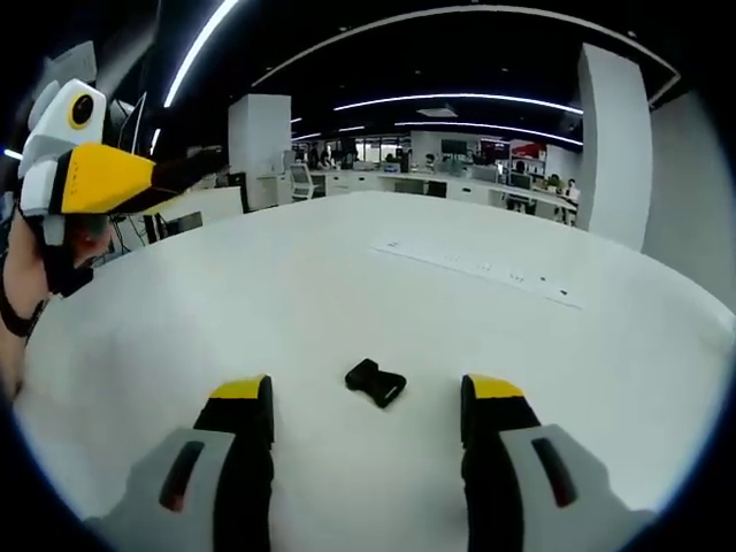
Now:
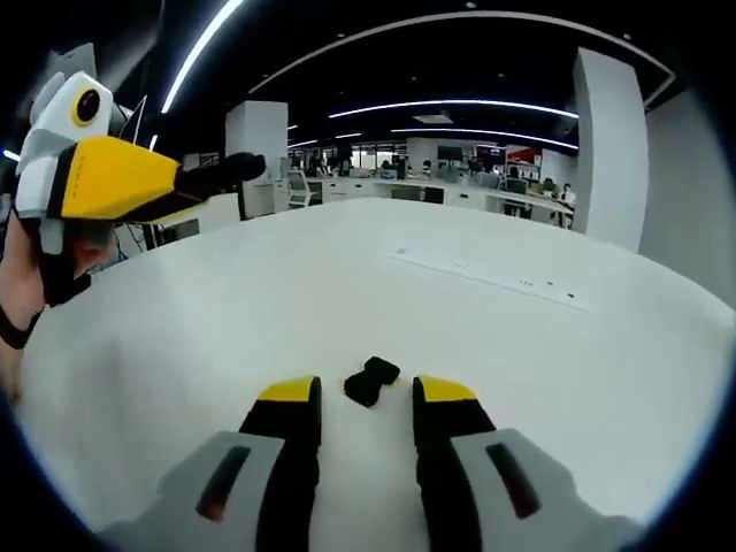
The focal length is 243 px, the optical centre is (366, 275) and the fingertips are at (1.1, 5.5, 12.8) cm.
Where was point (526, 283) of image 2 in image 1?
[517, 278]
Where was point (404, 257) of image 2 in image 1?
[396, 250]
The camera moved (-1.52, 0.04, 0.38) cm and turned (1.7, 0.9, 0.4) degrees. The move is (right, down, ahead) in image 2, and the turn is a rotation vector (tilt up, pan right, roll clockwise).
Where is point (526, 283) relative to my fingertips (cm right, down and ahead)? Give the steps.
In image 1: (517, 278)
Lens distortion: too large to triangulate
Depth ≈ 25.2 cm
Right of the camera ≈ 19.5 cm
Down from the camera ≈ 1.0 cm
Offset = (right, down, depth) - fingertips = (19.5, 1.0, 25.2) - (1.1, 5.5, 12.8) = (18.4, -4.5, 12.4) cm
If I closed now, would that point be between the fingertips? no
